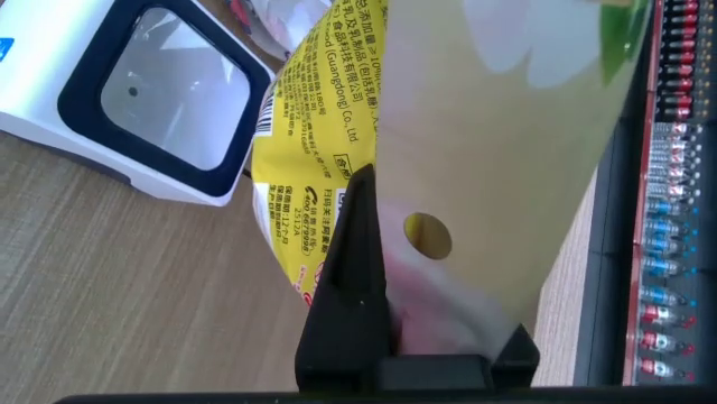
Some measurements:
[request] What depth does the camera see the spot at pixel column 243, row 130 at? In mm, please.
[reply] 223 mm
